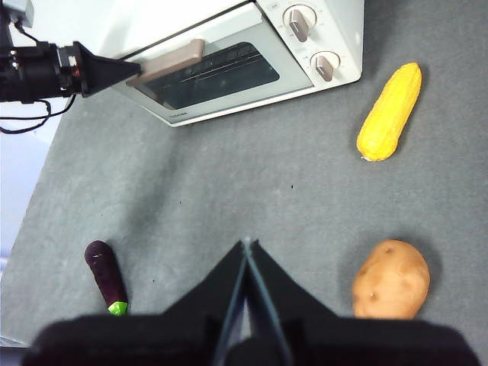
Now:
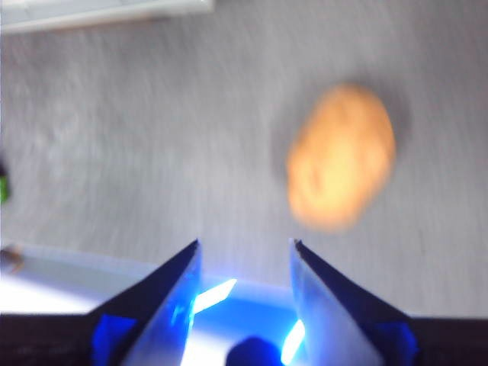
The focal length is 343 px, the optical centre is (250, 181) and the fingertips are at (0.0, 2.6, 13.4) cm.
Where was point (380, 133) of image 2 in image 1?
[420, 270]
